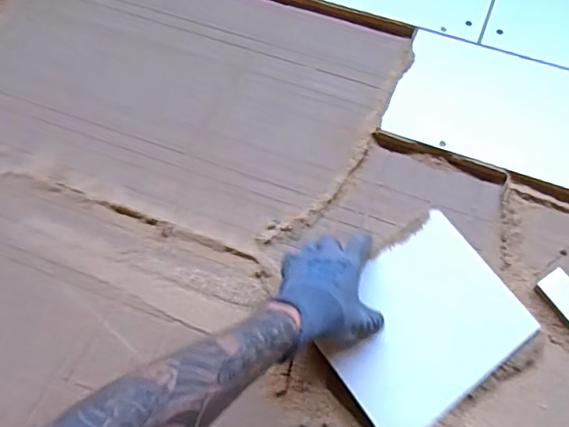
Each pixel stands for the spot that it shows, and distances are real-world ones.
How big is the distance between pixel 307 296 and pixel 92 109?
0.529m

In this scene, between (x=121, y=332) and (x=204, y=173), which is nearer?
(x=121, y=332)

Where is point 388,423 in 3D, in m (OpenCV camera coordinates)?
(0.118, 0.235, 0.587)

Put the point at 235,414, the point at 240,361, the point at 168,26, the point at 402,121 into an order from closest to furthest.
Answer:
the point at 240,361
the point at 235,414
the point at 402,121
the point at 168,26

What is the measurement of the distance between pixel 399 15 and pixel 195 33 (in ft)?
1.183

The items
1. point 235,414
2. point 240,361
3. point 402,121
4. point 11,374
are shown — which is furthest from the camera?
point 402,121

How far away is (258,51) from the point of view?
2.953 feet

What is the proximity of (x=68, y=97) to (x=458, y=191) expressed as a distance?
633mm

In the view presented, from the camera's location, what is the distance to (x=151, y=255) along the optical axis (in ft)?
2.402

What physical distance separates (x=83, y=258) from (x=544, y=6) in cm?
85.7

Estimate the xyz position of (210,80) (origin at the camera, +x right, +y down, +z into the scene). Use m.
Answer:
(-0.118, -0.219, 0.878)

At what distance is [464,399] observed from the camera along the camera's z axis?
1.940 ft

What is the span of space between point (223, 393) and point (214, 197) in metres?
0.379

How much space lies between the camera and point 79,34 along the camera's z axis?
0.957 metres

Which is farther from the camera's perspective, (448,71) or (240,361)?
(448,71)

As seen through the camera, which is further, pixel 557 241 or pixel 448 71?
pixel 448 71

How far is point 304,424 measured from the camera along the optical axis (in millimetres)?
606

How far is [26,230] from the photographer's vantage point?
0.771 m

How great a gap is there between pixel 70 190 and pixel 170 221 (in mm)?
157

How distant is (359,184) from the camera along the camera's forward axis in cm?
74.9

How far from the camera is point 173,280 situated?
0.714 meters

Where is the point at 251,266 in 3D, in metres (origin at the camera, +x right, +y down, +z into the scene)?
(-0.041, 0.069, 0.709)

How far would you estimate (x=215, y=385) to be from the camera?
1.416 feet
